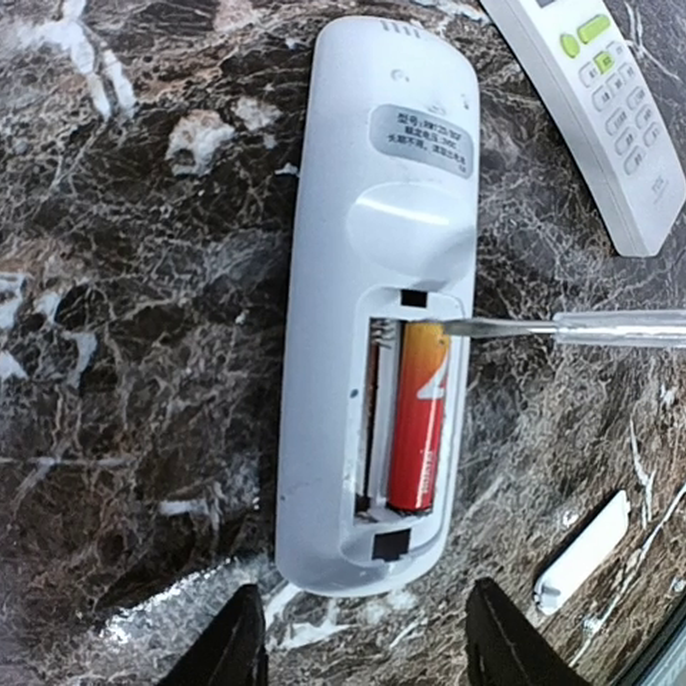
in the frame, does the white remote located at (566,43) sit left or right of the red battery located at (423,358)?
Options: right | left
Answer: right
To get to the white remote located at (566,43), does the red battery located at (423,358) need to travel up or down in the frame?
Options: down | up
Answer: up
